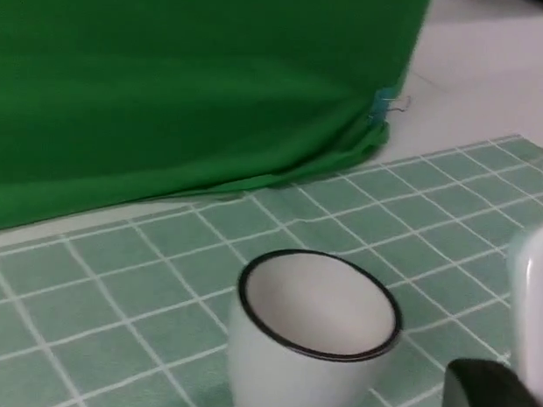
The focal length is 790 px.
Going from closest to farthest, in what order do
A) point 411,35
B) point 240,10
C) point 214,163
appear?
point 240,10 < point 214,163 < point 411,35

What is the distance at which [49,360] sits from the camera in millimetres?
389

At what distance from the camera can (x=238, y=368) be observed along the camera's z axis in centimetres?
35.4

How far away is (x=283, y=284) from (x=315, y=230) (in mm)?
173

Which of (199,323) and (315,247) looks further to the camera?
(315,247)

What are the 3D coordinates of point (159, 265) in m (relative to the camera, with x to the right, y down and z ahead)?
(-0.067, 0.038, 0.474)

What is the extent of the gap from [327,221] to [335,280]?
18.1cm

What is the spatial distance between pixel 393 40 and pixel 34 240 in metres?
0.320

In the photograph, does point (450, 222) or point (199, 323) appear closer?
point (199, 323)

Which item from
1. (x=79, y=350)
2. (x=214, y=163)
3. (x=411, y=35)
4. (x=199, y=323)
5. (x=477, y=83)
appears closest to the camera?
(x=79, y=350)

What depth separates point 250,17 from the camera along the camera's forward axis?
51.3 centimetres

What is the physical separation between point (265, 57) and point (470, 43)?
1.684 ft

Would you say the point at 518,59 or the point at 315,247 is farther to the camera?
the point at 518,59

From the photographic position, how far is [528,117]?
2.687ft

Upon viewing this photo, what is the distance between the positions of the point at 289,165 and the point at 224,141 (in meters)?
0.068

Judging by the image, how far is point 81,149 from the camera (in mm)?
483

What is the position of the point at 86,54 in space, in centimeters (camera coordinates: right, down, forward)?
(-10.6, -8.5, 45.2)

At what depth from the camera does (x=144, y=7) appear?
458 millimetres

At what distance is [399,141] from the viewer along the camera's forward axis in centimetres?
70.2

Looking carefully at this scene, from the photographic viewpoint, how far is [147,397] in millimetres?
384

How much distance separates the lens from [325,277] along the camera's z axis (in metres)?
0.385

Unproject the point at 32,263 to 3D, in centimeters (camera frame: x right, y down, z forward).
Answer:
(-13.7, 3.4, 44.8)

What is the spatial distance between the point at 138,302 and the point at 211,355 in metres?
0.055
